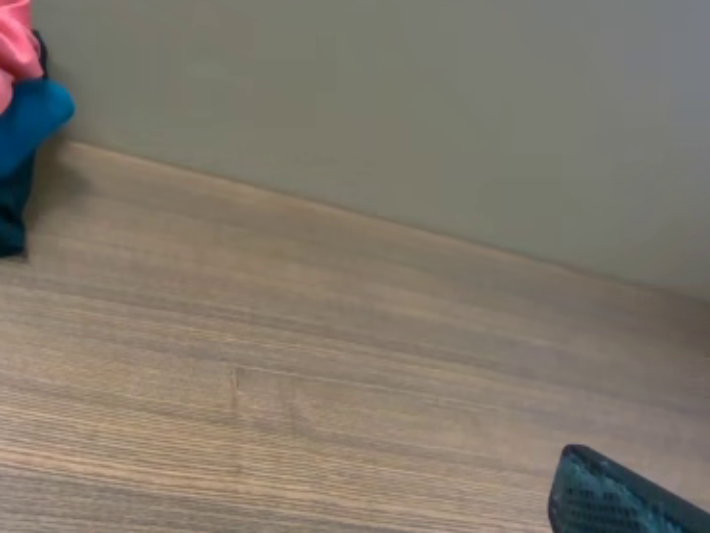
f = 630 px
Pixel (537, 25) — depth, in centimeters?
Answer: It's 58.6 centimeters away.
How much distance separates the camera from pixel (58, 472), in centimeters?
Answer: Its depth is about 26.8 centimeters.
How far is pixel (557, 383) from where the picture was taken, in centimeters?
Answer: It's about 52.1 centimeters away.
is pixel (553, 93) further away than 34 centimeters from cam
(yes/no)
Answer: Yes
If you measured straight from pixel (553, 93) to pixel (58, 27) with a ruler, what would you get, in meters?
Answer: About 0.460 meters.
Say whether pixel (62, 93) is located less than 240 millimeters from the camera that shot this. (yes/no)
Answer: No
